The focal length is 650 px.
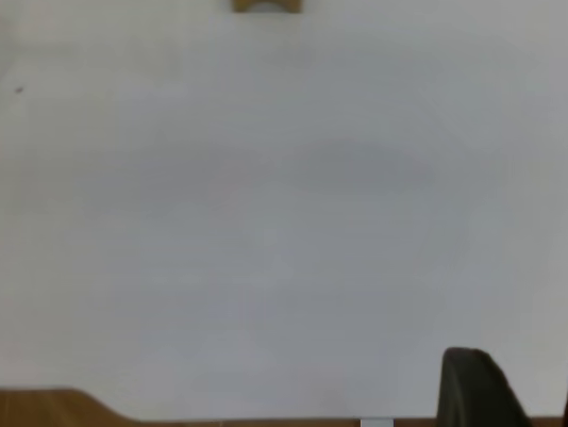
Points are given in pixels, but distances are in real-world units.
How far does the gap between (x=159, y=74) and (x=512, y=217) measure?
31.2 cm

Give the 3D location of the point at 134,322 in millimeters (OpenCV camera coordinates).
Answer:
(-111, 81, 480)

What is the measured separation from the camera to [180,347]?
0.474 meters

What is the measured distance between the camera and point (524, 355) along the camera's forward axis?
479 mm

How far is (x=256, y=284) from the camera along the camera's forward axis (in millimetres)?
492

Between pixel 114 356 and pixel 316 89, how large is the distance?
0.269 meters

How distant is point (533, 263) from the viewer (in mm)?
503

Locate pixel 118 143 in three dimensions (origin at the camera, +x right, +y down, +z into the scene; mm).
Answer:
(-135, -58, 528)

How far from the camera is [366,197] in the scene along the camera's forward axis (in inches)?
20.39

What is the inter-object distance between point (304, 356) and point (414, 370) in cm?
8.0

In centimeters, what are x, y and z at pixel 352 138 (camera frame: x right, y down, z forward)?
(5.7, -6.2, 53.5)

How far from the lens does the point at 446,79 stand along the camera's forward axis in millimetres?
555

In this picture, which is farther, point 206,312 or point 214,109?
point 214,109

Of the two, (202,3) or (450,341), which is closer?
(450,341)

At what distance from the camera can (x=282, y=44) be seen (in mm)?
563

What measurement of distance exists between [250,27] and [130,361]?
0.300m

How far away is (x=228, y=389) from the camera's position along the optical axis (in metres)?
0.465

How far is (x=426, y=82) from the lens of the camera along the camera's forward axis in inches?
21.79

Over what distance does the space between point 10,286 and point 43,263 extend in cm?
2.9

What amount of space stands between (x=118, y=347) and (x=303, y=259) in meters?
0.152

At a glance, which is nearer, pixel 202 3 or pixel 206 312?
pixel 206 312
